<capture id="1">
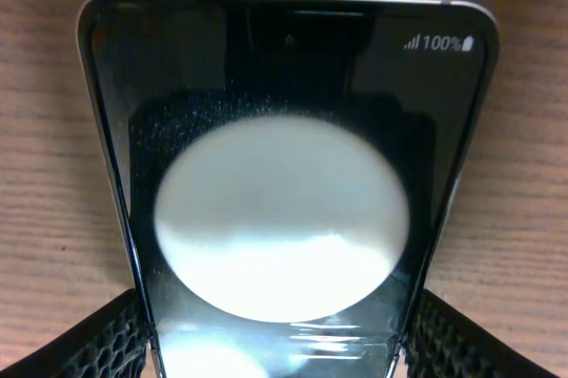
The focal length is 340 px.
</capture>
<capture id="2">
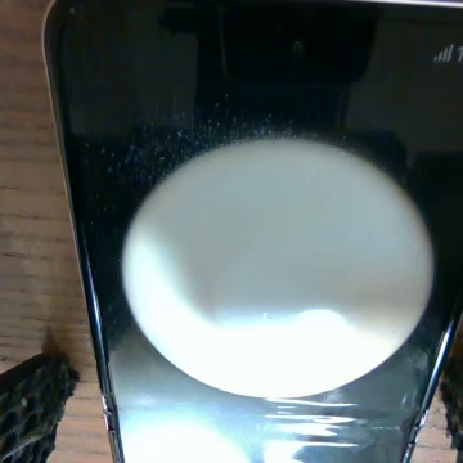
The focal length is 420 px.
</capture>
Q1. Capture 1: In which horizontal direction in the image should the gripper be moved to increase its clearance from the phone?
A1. Left

